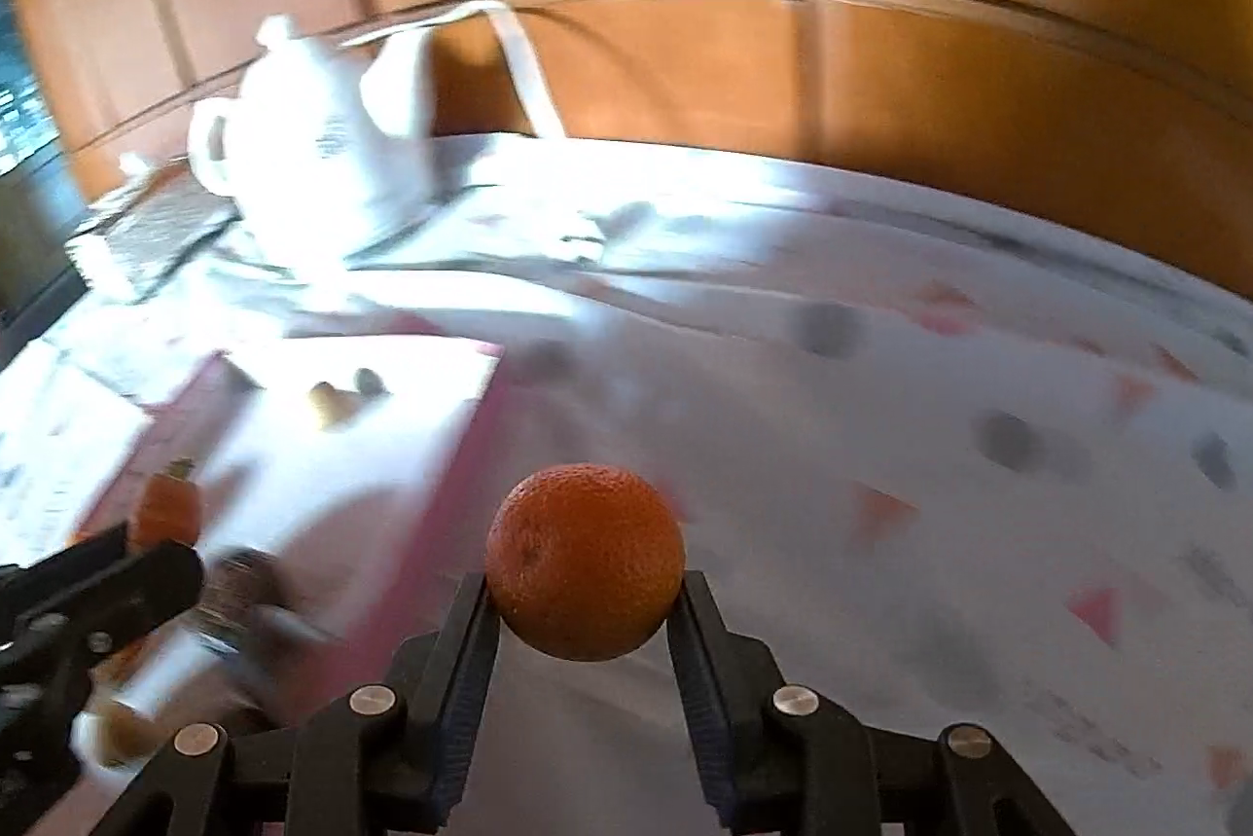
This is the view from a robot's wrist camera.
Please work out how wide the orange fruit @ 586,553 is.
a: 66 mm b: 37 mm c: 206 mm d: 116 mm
b
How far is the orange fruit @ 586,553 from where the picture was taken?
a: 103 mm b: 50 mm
a
